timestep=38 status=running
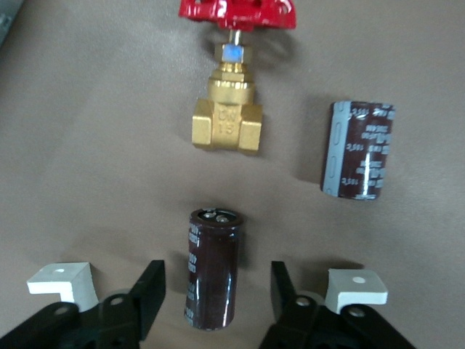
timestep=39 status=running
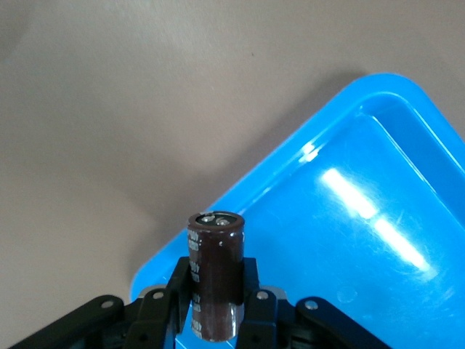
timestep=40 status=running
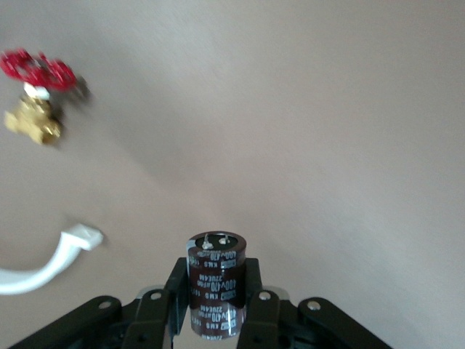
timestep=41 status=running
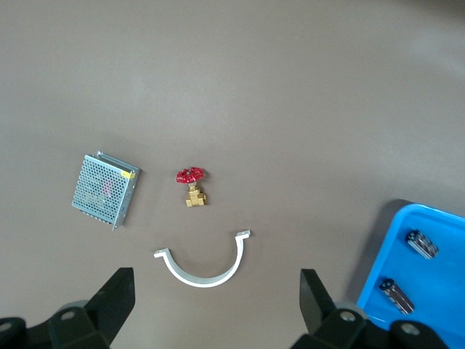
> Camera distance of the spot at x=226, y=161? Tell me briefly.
Maybe 54.5 cm.
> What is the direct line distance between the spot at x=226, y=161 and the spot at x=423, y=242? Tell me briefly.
~38.0 cm
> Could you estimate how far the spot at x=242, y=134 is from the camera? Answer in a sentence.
The camera is 53.4 cm from the spot at x=242, y=134.
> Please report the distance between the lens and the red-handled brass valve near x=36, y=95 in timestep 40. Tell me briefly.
Depth: 23.9 cm.
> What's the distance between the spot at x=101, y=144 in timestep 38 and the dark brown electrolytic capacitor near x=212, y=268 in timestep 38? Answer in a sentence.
I'd say 9.7 cm.
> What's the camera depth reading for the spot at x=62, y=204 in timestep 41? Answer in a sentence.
The depth is 60.7 cm.
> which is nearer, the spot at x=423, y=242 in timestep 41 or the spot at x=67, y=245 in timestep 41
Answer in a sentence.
It looks like the spot at x=423, y=242 in timestep 41 is nearer.
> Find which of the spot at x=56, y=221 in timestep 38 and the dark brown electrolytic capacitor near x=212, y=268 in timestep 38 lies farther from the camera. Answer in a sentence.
That would be the spot at x=56, y=221 in timestep 38.
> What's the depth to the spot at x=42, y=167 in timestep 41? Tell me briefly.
Looks like 60.1 cm.
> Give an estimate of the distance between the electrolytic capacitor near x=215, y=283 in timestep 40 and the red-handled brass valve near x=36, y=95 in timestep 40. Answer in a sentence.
My estimate is 22.8 cm.
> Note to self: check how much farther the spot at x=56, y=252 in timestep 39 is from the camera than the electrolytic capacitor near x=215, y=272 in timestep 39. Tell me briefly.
Around 10.3 cm, I think.
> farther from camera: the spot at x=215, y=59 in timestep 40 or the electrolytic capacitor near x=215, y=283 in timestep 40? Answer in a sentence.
The more distant is the spot at x=215, y=59 in timestep 40.
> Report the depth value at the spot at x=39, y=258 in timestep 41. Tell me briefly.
Estimated at 63.3 cm.
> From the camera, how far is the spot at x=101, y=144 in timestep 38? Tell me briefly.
16.6 cm or so.
